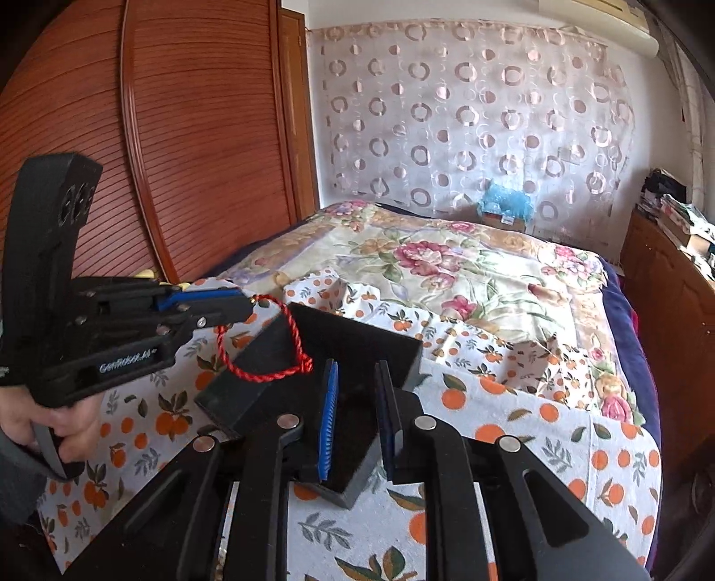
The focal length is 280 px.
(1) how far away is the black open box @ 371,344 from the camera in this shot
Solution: The depth of the black open box @ 371,344 is 22.1 cm.
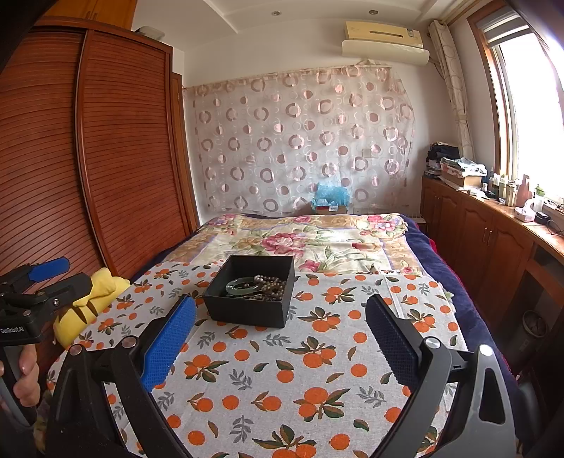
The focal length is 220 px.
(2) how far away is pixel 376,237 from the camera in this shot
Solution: The depth of pixel 376,237 is 118.4 cm.
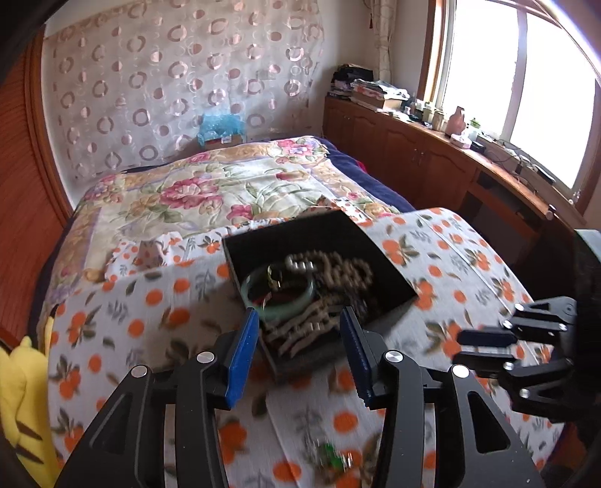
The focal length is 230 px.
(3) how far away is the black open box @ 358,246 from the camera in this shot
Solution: The depth of the black open box @ 358,246 is 22.5 cm.
